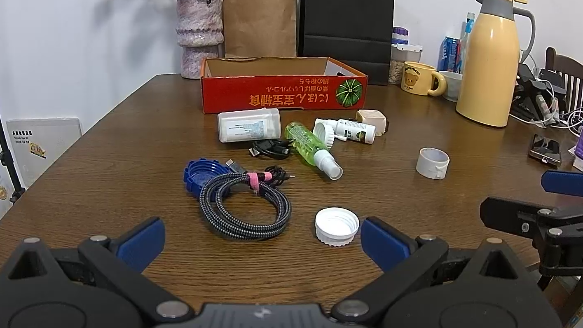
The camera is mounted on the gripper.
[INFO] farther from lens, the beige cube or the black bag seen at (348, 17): the black bag
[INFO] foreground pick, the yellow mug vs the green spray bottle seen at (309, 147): the green spray bottle
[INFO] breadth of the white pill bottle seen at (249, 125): 4.1 cm
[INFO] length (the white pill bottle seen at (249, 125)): 8.6 cm
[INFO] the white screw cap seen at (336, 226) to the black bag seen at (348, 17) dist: 67.0 cm
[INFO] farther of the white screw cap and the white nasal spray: the white nasal spray
